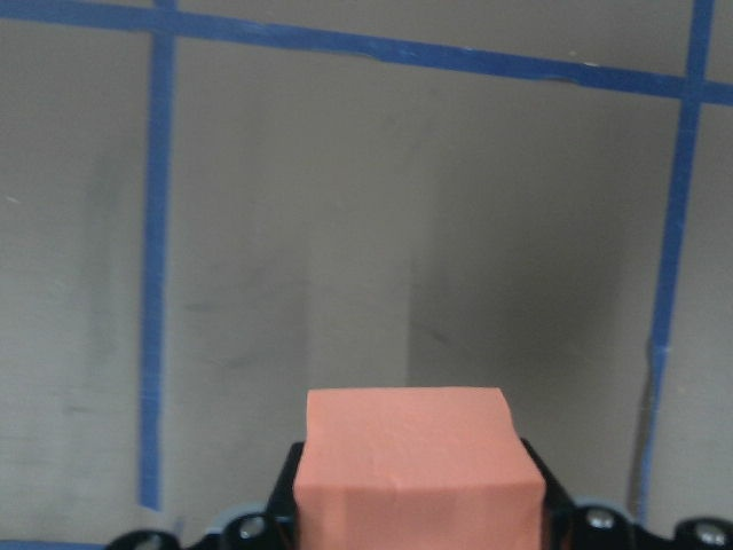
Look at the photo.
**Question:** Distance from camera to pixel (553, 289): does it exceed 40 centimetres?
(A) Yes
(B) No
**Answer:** (B) No

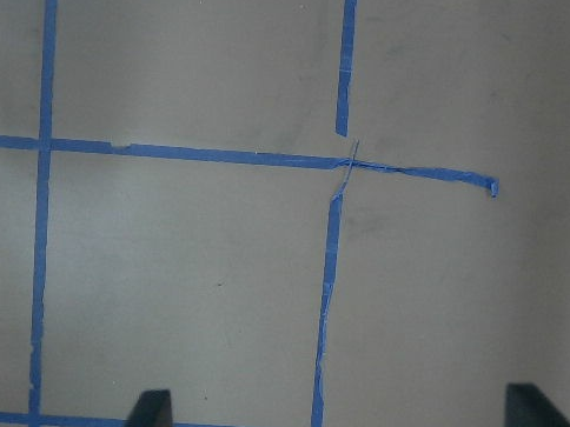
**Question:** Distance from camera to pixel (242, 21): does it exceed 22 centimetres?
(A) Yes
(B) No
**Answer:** (A) Yes

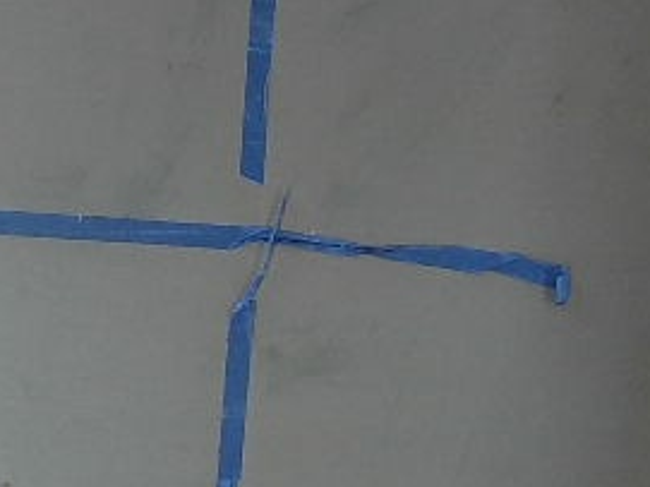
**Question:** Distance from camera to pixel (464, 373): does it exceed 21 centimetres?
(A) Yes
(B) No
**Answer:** (A) Yes

